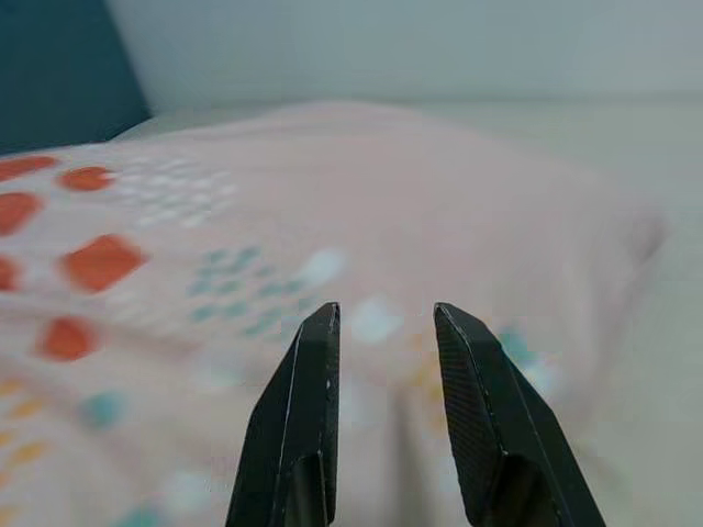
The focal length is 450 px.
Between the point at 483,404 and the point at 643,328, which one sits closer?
the point at 483,404

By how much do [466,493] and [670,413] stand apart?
263 mm

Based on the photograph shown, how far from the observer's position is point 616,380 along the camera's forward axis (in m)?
0.29

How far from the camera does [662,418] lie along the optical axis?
269 millimetres

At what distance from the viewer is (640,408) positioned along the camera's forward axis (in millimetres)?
276

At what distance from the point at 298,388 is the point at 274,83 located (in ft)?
3.00

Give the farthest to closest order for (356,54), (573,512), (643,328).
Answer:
(356,54), (643,328), (573,512)

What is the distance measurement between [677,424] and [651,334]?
0.238ft

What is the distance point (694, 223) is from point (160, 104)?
0.99 meters

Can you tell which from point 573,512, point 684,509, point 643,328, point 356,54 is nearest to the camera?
point 573,512

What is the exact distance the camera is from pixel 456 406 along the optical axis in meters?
0.09

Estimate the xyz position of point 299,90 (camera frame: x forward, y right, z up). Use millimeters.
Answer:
(895, -104, 340)

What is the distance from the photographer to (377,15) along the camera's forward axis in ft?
2.67

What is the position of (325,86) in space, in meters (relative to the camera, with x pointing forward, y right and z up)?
(0.882, -0.050, 0.344)

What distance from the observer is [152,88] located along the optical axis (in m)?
0.97

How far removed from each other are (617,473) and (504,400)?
23.1 cm

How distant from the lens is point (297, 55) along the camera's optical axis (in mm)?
861

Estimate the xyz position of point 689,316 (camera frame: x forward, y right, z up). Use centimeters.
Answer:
(32.8, 25.2, -4.3)

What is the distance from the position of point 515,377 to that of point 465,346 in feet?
0.04

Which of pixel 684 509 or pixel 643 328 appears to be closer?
pixel 684 509

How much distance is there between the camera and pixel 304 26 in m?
0.83

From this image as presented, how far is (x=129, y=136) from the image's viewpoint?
884 millimetres

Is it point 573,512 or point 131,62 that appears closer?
point 573,512
